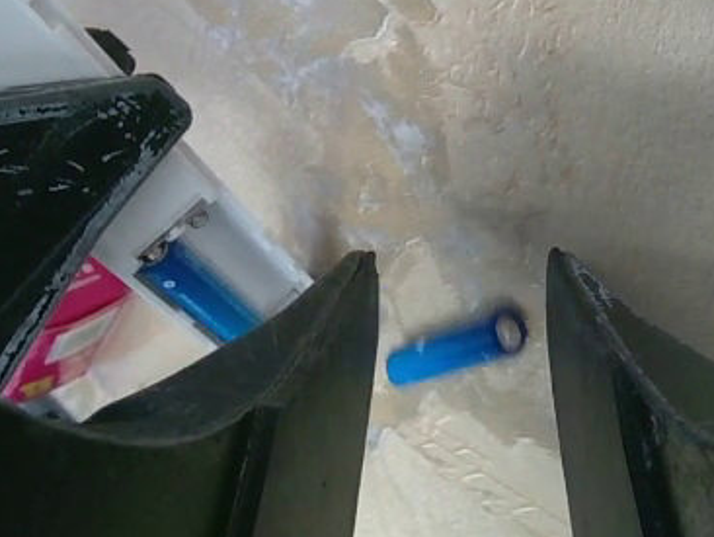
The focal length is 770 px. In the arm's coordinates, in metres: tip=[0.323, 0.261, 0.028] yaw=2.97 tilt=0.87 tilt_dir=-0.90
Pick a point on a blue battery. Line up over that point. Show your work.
Blue battery: at (500, 334)
Going straight down, the gripper lands at: (511, 241)
Gap right in the image ≈ -0.003 m
Gap up in the image ≈ -0.024 m
Image right, in the arm's axes = (cos(yaw), sin(yaw)) = (cos(2.97), sin(2.97)) = (-0.985, 0.171)
Image up, in the arm's axes = (-sin(yaw), cos(yaw)) = (-0.171, -0.985)
Move = gap right × image right + gap up × image up = -0.003 × (-0.985, 0.171) + (-0.024) × (-0.171, -0.985) = (0.007, 0.023) m
Goal = tip + move = (0.323, 0.261) + (0.007, 0.023) = (0.330, 0.284) m
Length of the move = √(0.007² + 0.023²) = 0.024 m
Lined up before the move (within 0.02 m)? 0.024 ≥ 0.02, so no
